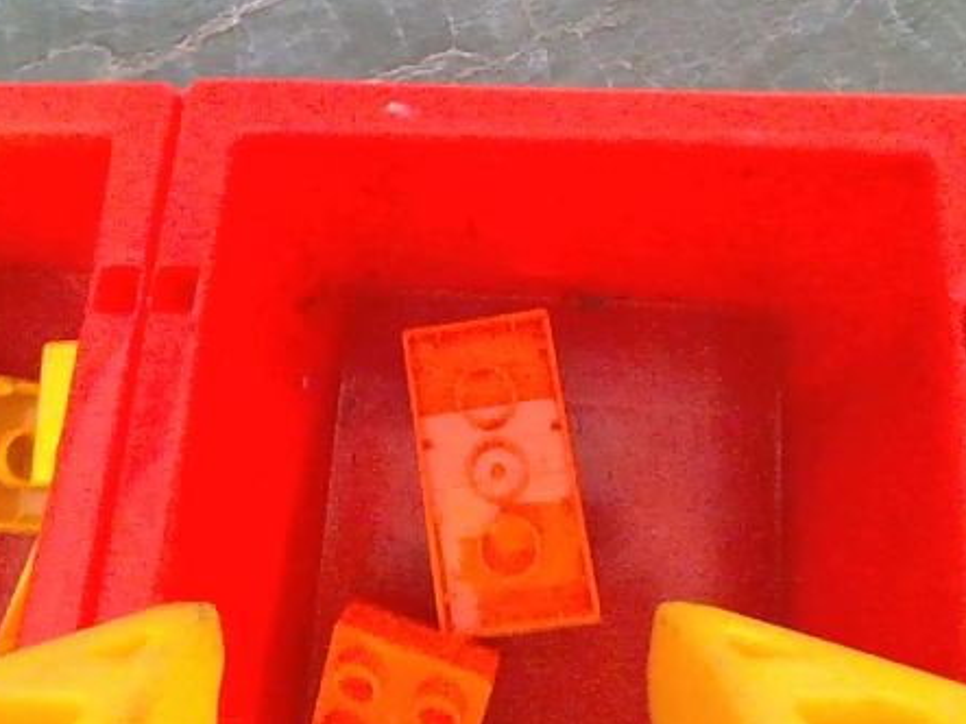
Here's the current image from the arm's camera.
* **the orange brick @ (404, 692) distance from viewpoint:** 16.1 centimetres
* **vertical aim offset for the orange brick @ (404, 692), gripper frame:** Down: 6.0 centimetres
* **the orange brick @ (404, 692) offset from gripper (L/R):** Left: 0.6 centimetres
